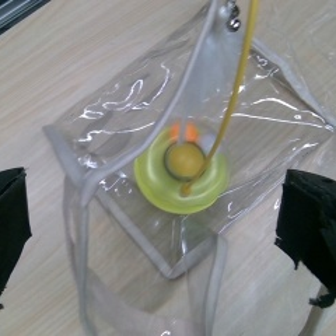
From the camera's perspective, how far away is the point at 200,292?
30.5 cm

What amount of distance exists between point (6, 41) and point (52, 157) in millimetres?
159

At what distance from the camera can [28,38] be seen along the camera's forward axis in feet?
1.133

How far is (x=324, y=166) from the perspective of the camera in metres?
0.347

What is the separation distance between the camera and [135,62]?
13.84 inches

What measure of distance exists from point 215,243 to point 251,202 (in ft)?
0.203

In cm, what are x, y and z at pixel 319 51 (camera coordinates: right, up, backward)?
(17.4, 13.5, -37.7)

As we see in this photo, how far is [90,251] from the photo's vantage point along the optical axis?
0.301 meters

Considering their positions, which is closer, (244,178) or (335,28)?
(244,178)

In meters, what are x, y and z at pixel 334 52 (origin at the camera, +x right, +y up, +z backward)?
(0.189, 0.134, -0.379)

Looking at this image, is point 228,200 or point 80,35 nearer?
point 228,200

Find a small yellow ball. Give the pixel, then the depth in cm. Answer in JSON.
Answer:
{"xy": [185, 160], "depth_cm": 29.2}

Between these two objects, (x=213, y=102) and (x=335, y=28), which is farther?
(x=335, y=28)

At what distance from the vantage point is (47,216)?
0.304 meters

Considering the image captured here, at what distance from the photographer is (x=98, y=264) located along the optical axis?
0.300m

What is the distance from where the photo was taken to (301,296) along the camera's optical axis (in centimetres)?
31.5

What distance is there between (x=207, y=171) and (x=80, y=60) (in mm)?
196

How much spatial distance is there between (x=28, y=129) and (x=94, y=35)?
13.8 centimetres
